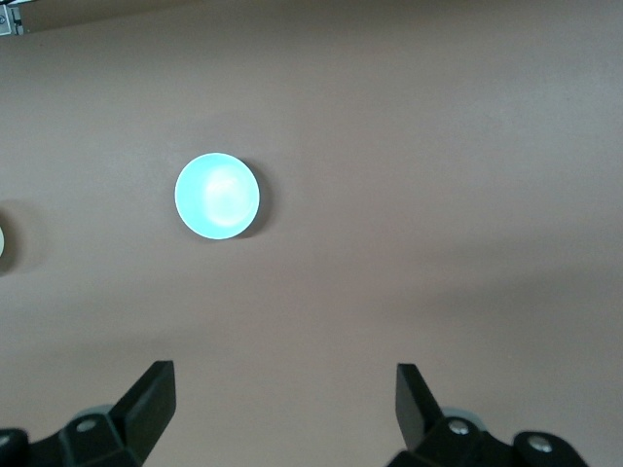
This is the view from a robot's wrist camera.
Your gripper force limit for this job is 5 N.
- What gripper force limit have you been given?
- 5 N
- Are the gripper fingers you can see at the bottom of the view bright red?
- No, they're black.
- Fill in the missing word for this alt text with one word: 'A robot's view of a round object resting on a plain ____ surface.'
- Beige
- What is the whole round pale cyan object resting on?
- The round pale cyan object is on a plain, light-coloured surface.
- How do I reposition the tool tip sideways and up or down so it's aimed at the point located at (218, 196)?
- 12.8 cm to the left, 7.1 cm up.
